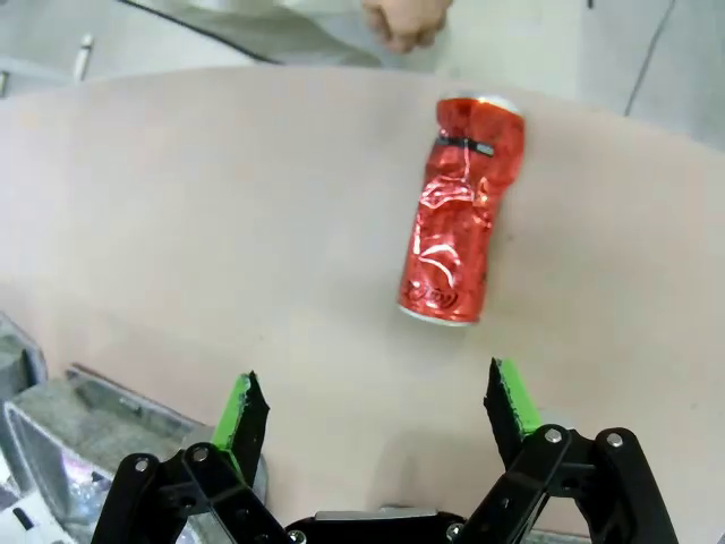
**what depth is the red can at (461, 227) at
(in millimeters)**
209 millimeters.

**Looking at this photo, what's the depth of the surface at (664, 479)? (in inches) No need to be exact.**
9 inches.

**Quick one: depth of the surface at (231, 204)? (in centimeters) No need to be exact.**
30 centimeters.

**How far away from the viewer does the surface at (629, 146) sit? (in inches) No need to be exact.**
8 inches.

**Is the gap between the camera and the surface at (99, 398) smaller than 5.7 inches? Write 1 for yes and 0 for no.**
0

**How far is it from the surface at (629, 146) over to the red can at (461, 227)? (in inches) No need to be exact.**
5 inches.

